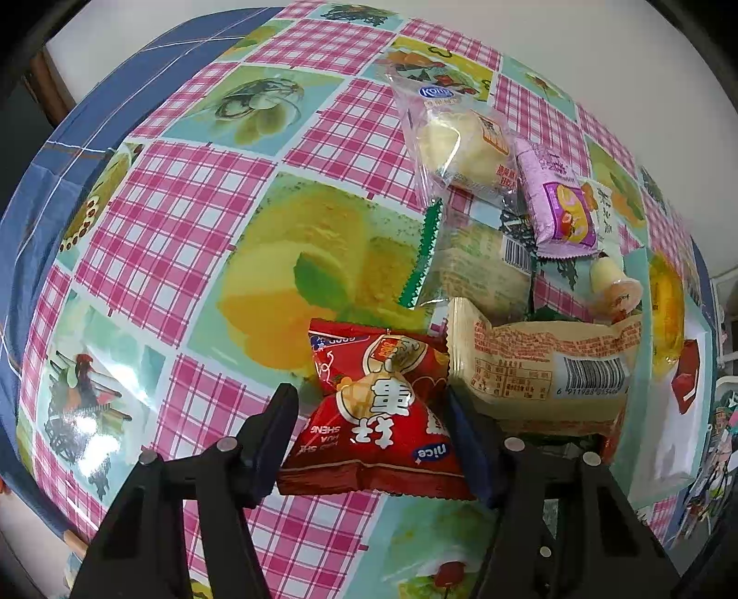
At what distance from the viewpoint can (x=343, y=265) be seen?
0.484 feet

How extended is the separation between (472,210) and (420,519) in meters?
0.188

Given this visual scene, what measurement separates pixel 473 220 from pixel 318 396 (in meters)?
0.122

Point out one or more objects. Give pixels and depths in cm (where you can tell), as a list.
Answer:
- red peanut packet (378,415): 9.4 cm
- purple packet (556,203): 14.2 cm
- small jelly cup (616,288)
- clear bun wrapper (455,143)
- clear green-edged packet (466,267)
- checked tablecloth (185,221): 14.0 cm

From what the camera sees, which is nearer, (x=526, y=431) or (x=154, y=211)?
(x=526, y=431)

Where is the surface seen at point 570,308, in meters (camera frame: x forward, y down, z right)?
(0.164, -0.006, 0.144)

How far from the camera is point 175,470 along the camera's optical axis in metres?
0.061

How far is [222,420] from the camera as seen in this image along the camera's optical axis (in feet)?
0.397

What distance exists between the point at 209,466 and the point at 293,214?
13.2 centimetres

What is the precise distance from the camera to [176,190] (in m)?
0.143

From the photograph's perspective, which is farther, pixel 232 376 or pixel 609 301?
pixel 609 301

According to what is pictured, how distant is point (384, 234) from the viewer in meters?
0.154

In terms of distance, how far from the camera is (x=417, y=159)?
0.146 metres

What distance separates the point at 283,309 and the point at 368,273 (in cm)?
4.8

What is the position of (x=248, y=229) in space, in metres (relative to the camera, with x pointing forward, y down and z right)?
(0.144, -0.049, -0.067)

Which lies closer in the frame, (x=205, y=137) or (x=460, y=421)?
(x=460, y=421)

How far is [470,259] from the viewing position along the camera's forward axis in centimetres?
13.4

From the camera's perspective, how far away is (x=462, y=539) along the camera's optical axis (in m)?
0.120
